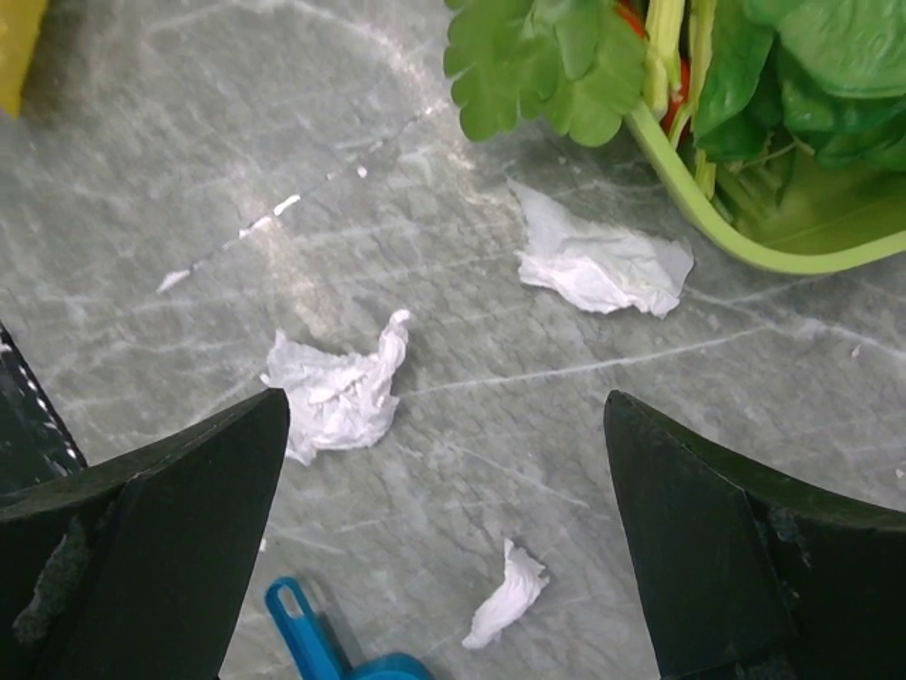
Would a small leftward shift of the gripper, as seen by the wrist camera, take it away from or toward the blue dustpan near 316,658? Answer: Toward
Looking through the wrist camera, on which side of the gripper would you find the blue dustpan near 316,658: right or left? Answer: Left
